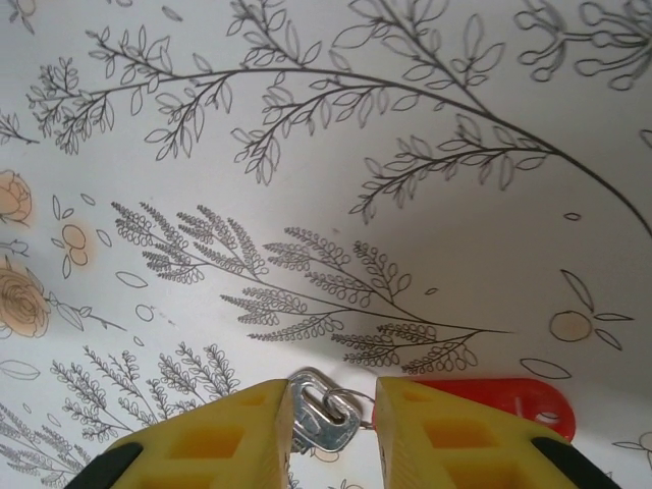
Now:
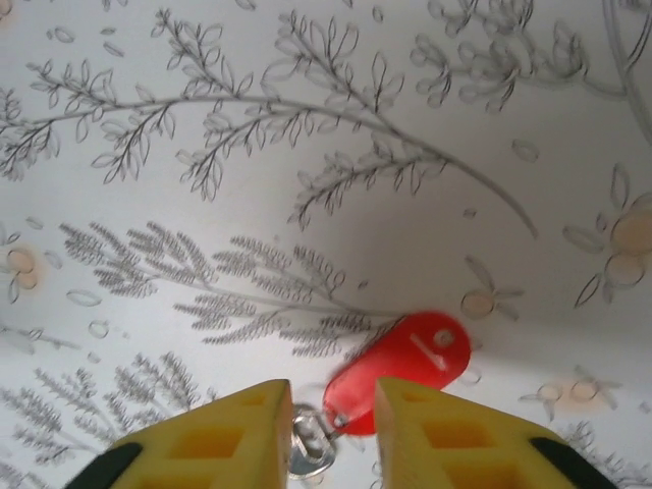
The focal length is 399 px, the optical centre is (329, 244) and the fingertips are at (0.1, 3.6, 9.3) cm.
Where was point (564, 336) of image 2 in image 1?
out of view
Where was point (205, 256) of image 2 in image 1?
[256, 245]
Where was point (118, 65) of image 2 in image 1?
[176, 31]
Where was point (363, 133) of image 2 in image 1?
[446, 114]
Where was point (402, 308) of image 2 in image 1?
[476, 322]
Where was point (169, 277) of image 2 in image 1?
[218, 265]
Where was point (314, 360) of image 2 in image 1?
[368, 369]
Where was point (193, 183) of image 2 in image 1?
[247, 164]
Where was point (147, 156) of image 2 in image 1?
[201, 132]
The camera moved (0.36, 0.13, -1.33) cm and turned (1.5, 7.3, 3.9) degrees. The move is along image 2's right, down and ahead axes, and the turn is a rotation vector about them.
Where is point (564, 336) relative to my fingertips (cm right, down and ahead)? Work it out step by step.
Same point in image 1: out of view, so can't triangulate
Depth by eye ≈ 10.8 cm
Right of the camera = (x - centre x) × depth / focal length = (564 - 329) × 10.8 / 399 = 6.4 cm
Down from the camera = (y - centre y) × depth / focal length = (336 - 244) × 10.8 / 399 = 2.5 cm
From the fingertips = (right, down, depth) - fingertips = (6.4, 2.5, 10.8) - (0.1, 3.6, 9.3) = (6.3, -1.1, 1.5) cm
Would closing now pinch that exact spot? no
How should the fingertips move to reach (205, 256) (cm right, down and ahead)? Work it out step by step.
Same point in image 1: (256, 245)
Lens distortion: small
Without the rotation = (256, 245) rotated by (-1.5, -7.3, -3.9) degrees = (202, 263)
Parallax in y = 263 - 256 = 7 px, too small to triangulate
Depth by eye ≈ 11.6 cm
Right of the camera = (x - centre x) × depth / focal length = (205 - 329) × 11.6 / 399 = -3.6 cm
Down from the camera = (y - centre y) × depth / focal length = (256 - 244) × 11.6 / 399 = 0.3 cm
From the fingertips = (right, down, depth) - fingertips = (-3.6, 0.3, 11.6) - (0.1, 3.6, 9.3) = (-3.7, -3.3, 2.3) cm
Would closing now pinch that exact spot? no
